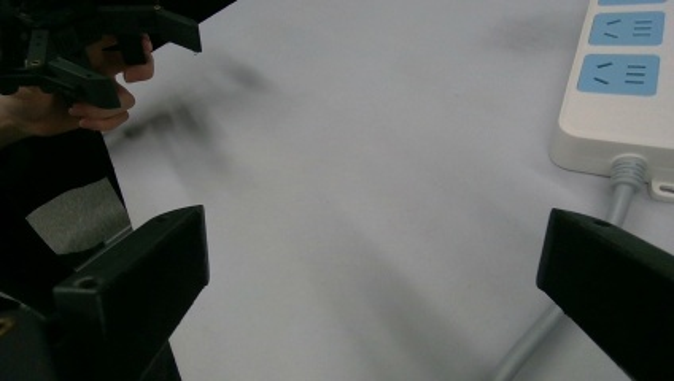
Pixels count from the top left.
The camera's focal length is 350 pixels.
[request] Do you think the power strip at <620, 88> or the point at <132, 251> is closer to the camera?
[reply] The point at <132, 251>
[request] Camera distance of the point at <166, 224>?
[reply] 0.080 m
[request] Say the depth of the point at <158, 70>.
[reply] 0.444 m
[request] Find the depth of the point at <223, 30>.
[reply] 0.453 m
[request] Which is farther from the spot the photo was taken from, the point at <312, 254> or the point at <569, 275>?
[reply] The point at <312, 254>
